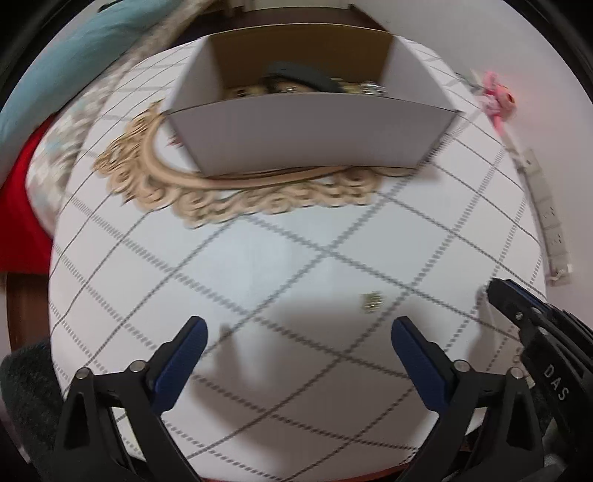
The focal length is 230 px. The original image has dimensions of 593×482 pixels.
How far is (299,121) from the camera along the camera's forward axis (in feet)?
0.365

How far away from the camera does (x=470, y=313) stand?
0.439 feet

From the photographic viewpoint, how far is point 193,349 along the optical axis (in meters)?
0.092

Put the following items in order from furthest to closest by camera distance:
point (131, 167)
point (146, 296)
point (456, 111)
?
1. point (131, 167)
2. point (146, 296)
3. point (456, 111)

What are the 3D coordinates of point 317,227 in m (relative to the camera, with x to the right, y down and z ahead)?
(0.013, -0.016, 0.148)

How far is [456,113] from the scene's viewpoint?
0.311ft

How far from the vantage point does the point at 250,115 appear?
4.07 inches

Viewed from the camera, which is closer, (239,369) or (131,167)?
(239,369)

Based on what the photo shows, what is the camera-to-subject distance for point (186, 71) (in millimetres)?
100

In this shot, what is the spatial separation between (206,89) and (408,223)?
0.622ft

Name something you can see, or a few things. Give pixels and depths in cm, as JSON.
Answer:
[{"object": "box", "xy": [307, 134], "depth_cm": 12.2}]

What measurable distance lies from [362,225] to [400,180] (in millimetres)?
54

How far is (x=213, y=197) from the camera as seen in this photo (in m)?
0.152

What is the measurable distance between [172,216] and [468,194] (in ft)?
0.809

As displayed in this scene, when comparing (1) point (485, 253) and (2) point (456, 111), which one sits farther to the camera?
(1) point (485, 253)

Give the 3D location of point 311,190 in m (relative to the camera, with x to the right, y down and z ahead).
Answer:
(0.009, -0.043, 0.154)

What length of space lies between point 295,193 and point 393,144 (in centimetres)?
7.7

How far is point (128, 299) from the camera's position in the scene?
5.26 inches
